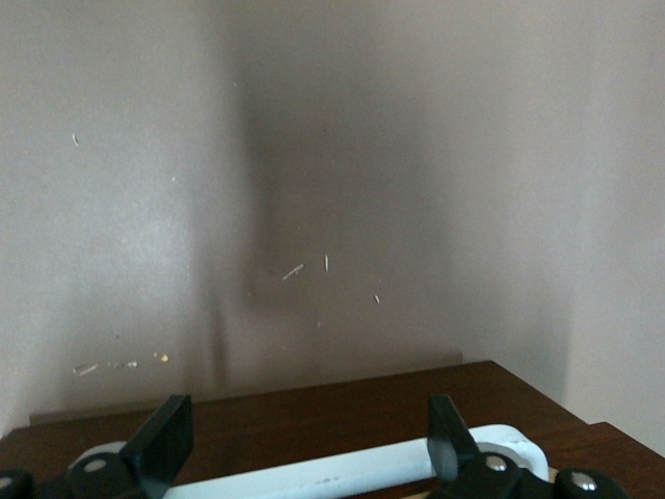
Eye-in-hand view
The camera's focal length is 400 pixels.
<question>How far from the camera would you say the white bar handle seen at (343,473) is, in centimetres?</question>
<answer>14.6 cm</answer>
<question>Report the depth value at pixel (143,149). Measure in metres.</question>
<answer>0.240 m</answer>
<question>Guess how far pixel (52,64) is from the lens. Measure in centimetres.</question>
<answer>22.2 cm</answer>
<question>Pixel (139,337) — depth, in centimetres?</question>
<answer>25.6 cm</answer>
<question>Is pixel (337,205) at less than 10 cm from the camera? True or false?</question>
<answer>False</answer>
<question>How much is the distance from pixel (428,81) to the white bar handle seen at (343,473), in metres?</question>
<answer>0.247 m</answer>
